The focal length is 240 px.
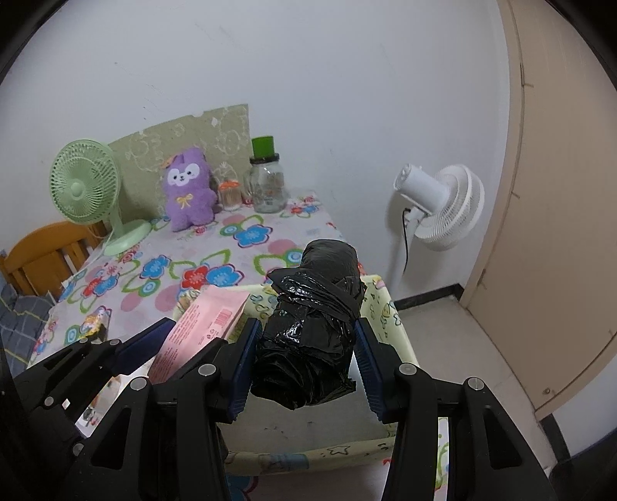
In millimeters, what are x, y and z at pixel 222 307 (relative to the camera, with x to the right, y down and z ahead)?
(-59, 30, 156)

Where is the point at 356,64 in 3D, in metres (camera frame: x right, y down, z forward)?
(0.144, -0.584, 0.501)

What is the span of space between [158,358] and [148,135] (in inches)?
26.70

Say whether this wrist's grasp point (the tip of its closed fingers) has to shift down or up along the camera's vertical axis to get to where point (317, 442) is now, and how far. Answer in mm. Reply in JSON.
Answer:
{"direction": "down", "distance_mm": 128}

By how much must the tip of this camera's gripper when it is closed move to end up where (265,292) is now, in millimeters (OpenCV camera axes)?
(-39, -10, 90)

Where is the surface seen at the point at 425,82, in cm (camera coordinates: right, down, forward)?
(39.5, -60.8, 54.5)

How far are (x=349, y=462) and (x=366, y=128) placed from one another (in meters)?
0.768

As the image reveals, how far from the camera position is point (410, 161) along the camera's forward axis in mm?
718

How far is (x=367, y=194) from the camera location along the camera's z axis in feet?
2.518

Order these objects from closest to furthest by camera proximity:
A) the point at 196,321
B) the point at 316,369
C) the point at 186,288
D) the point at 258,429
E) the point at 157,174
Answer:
the point at 316,369
the point at 196,321
the point at 258,429
the point at 186,288
the point at 157,174

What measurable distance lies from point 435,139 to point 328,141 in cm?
41.0

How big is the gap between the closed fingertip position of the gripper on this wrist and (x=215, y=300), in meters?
0.075

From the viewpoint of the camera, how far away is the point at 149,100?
437 mm

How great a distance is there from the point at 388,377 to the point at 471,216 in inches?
24.77

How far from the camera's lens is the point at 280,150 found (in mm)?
630

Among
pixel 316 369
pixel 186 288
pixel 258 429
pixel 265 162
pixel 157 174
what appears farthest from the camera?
pixel 157 174

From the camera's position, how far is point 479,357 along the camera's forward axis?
92.3cm

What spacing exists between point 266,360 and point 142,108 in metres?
0.751

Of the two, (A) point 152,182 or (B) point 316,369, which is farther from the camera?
(A) point 152,182

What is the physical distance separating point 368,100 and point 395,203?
0.382 m

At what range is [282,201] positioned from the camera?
0.584 meters

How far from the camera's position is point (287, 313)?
0.107 metres

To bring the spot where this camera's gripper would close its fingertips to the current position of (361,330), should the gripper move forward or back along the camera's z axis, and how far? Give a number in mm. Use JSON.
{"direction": "back", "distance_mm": 24}

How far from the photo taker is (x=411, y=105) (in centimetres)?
59.5

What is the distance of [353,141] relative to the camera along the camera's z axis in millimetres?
652

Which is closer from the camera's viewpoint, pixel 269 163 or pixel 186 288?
pixel 186 288

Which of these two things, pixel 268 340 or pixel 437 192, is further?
pixel 437 192
